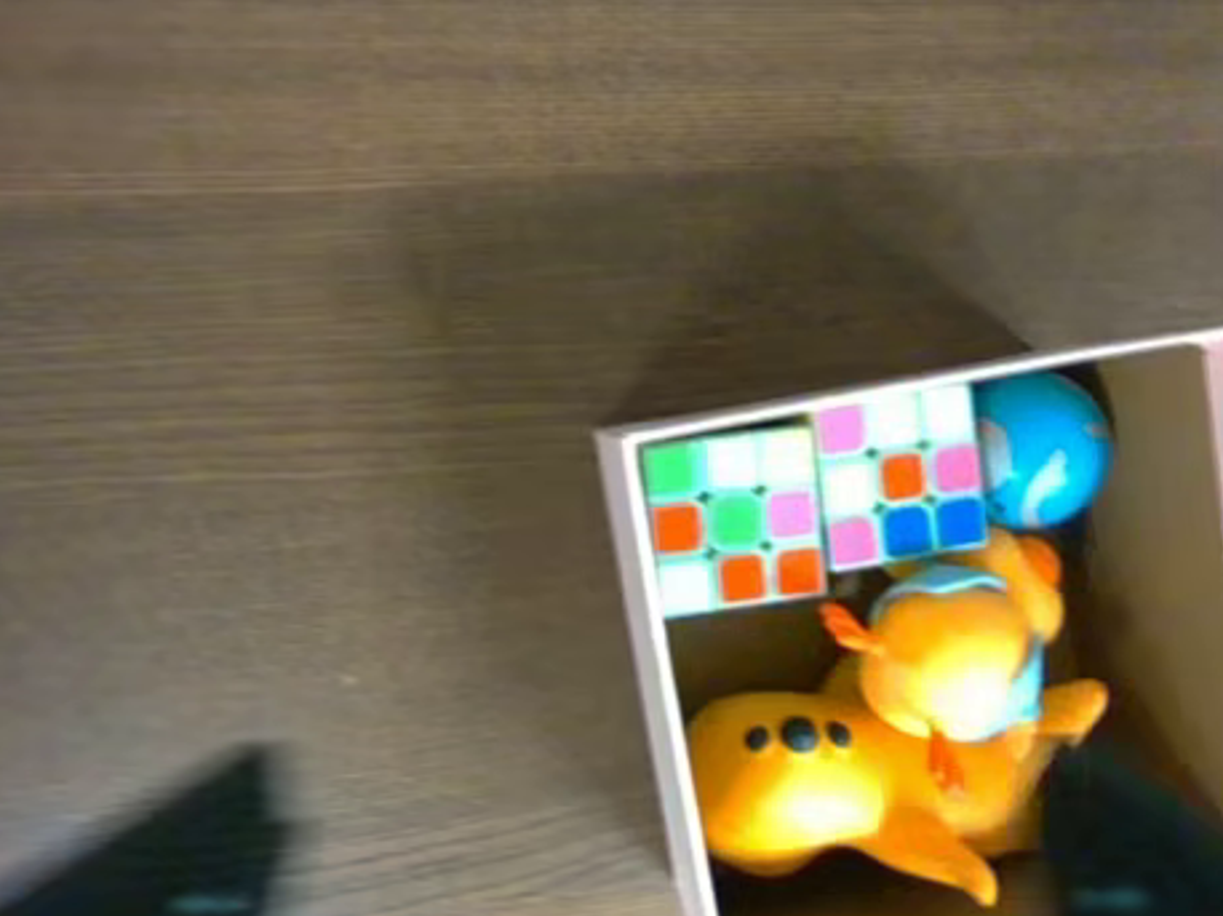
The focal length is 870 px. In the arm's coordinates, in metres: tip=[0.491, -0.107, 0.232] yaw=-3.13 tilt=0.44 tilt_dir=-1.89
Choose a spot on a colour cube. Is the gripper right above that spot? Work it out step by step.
Colour cube: pixel (898, 447)
Going straight down, the gripper lands at: (568, 541)
Gap right in the image ≈ 0.106 m
Gap up in the image ≈ 0.037 m
Image right, in the arm's axes = (cos(yaw), sin(yaw)) = (cos(-3.13), sin(-3.13)) = (-1.000, -0.012)
Image up, in the arm's axes = (-sin(yaw), cos(yaw)) = (0.012, -1.000)
Move = gap right × image right + gap up × image up = 0.106 × (-1.000, -0.012) + 0.037 × (0.012, -1.000) = (-0.106, -0.038) m
Target = tip + move = (0.491, -0.107) + (-0.106, -0.038) = (0.385, -0.145) m
Distance to move = √((-0.106)² + (-0.038)²) = 0.113 m
Lined up (within 0.02 m)? 0.113 ≥ 0.02, so no
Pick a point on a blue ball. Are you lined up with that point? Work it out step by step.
Blue ball: pixel (1048, 447)
Going straight down, the gripper lands at: (568, 541)
Gap right in the image ≈ 0.158 m
Gap up in the image ≈ 0.037 m
Image right, in the arm's axes = (cos(yaw), sin(yaw)) = (cos(-3.13), sin(-3.13)) = (-1.000, -0.012)
Image up, in the arm's axes = (-sin(yaw), cos(yaw)) = (0.012, -1.000)
Move = gap right × image right + gap up × image up = 0.158 × (-1.000, -0.012) + 0.037 × (0.012, -1.000) = (-0.158, -0.039) m
Target = tip + move = (0.491, -0.107) + (-0.158, -0.039) = (0.333, -0.146) m
Distance to move = √((-0.158)² + (-0.039)²) = 0.163 m
Lined up (within 0.02 m)? 0.163 ≥ 0.02, so no
